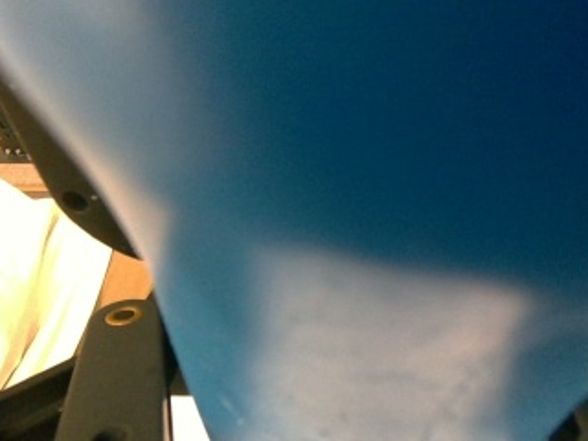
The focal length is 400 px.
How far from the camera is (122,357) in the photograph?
0.067 metres

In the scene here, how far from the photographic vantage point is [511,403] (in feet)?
0.216

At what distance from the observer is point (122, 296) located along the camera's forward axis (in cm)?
37.7

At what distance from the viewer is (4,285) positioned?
304 mm

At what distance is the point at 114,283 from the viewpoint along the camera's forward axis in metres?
0.386

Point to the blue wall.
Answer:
(419, 212)

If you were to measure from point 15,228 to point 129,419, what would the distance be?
14.51 inches

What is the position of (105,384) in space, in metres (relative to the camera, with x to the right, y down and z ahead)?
(-0.029, 0.025, 0.061)

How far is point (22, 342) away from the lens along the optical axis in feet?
1.043

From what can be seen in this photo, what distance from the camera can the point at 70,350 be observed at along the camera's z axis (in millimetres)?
341

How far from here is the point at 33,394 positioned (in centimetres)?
7.1

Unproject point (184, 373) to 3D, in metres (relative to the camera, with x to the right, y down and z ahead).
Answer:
(-0.022, 0.030, 0.079)

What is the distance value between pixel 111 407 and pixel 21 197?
0.396 m
